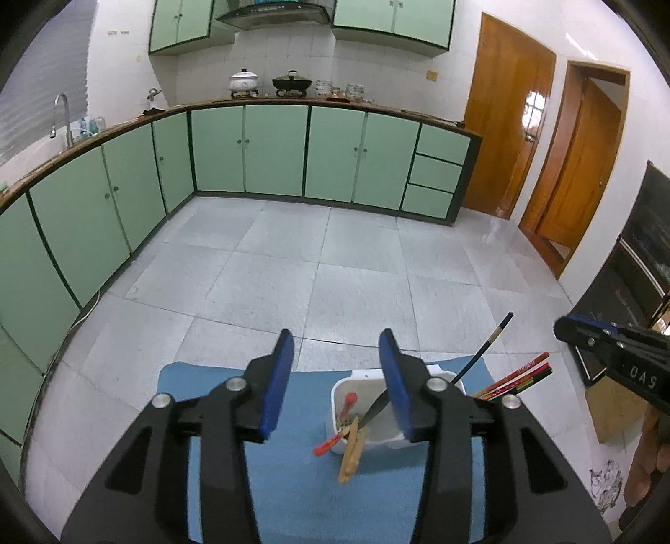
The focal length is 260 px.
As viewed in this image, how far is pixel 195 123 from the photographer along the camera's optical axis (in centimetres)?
147.0

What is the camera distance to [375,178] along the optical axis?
5.676ft

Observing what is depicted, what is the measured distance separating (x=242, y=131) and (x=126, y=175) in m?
0.87

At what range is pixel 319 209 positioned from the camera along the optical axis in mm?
1861

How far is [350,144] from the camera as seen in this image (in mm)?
1582

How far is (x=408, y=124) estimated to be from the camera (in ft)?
4.73

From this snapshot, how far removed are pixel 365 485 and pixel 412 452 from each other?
84mm

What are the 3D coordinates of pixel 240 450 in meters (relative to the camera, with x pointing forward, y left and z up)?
(0.055, 0.026, -0.048)

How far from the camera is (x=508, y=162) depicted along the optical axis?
1.96 meters

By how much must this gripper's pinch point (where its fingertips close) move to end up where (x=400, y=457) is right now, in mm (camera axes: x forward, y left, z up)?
(156, -89, -222)

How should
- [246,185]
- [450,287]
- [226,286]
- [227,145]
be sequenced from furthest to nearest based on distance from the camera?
[246,185]
[227,145]
[450,287]
[226,286]

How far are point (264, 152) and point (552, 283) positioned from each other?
98.01 inches

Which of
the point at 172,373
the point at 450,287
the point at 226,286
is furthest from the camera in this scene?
the point at 450,287

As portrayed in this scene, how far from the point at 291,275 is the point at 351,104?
45.14 inches

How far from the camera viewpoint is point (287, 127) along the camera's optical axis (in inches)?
59.86

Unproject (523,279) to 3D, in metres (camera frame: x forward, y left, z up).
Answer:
(1.546, -1.385, -0.037)

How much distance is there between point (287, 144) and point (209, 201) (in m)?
0.79

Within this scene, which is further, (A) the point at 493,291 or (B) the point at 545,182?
(B) the point at 545,182

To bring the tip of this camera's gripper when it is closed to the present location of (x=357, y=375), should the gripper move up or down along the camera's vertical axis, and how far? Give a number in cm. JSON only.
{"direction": "down", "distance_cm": 7.2}

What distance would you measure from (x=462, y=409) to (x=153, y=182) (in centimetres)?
183.1

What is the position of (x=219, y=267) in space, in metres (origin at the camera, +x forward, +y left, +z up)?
(1.279, 0.627, 0.038)

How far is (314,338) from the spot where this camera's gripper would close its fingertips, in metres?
0.94

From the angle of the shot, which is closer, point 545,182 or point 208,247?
point 208,247

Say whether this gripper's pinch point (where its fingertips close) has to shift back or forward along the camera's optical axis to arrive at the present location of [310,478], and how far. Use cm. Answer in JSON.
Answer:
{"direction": "forward", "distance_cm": 12.4}

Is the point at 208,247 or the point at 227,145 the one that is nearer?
the point at 208,247

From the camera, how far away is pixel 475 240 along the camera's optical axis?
184.5cm

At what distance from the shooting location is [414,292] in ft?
4.30
